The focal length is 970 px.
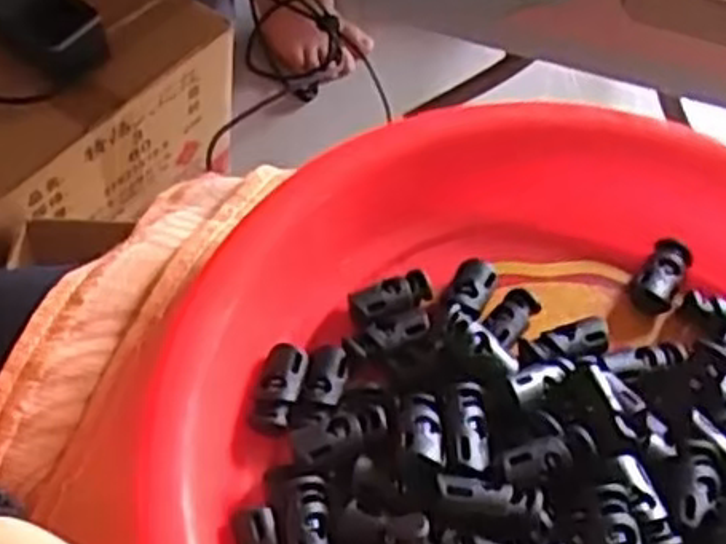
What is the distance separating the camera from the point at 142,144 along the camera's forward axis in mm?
788

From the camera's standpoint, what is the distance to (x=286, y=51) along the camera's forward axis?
1039 millimetres

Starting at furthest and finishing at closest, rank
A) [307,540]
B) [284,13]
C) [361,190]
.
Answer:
1. [284,13]
2. [361,190]
3. [307,540]

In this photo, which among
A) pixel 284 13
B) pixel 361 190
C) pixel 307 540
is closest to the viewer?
pixel 307 540

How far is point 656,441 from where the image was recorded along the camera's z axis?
29.2 centimetres

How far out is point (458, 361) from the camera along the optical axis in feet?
0.97

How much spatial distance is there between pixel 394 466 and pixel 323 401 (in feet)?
0.10

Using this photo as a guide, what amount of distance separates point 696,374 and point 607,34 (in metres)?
0.31

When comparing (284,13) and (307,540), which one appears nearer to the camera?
(307,540)

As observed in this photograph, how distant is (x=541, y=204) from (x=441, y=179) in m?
0.04

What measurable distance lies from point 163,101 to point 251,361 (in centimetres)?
51.5

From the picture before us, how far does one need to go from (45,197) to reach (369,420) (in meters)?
0.51

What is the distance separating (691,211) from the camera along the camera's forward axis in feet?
1.14

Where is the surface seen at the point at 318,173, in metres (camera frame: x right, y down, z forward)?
(-0.015, -0.033, 0.318)

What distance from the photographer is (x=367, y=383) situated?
29.9 cm

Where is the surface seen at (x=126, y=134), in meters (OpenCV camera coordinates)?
(-0.191, -0.111, 0.758)

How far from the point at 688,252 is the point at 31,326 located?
0.22m

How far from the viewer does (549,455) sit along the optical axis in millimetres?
275

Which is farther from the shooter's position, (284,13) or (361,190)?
(284,13)

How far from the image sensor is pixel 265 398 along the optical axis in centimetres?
28.9

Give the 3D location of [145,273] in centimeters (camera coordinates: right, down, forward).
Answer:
(-7.1, 0.0, 31.1)

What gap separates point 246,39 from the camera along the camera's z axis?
1066 mm

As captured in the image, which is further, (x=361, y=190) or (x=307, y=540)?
(x=361, y=190)
